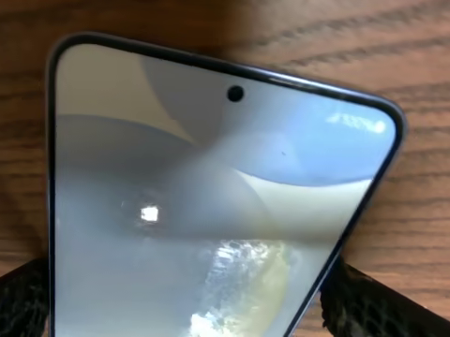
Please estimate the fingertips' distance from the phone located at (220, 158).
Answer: approximately 42 mm
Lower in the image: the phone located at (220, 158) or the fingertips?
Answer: the fingertips
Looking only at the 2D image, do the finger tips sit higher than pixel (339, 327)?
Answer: yes
